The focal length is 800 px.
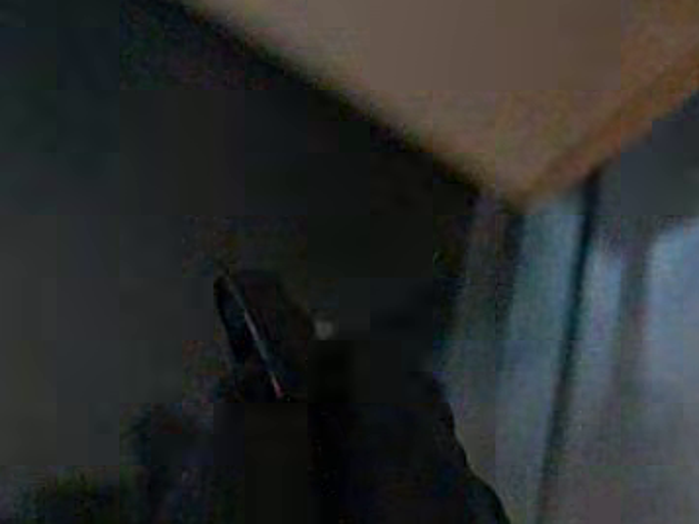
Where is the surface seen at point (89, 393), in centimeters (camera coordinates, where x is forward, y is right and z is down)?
(12.7, -4.3, 2.2)

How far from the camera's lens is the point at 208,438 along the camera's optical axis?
71 millimetres

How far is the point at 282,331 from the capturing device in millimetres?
94

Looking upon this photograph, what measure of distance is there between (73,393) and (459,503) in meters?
0.080

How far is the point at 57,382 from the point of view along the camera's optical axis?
0.413 ft

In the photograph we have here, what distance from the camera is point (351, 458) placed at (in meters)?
0.071

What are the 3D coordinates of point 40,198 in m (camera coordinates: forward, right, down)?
(0.135, -0.054, -0.011)

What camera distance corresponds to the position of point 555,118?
0.463 feet

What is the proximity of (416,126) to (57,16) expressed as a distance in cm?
7.1

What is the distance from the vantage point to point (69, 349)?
12.8cm

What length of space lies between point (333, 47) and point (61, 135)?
52 millimetres

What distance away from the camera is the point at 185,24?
155 millimetres

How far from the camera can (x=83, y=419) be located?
12.5 cm

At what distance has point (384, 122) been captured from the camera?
6.50 inches

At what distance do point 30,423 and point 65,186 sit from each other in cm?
4.3

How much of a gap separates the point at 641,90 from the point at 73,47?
98 millimetres

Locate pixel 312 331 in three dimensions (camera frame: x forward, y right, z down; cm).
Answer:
(9.6, -0.5, 0.8)
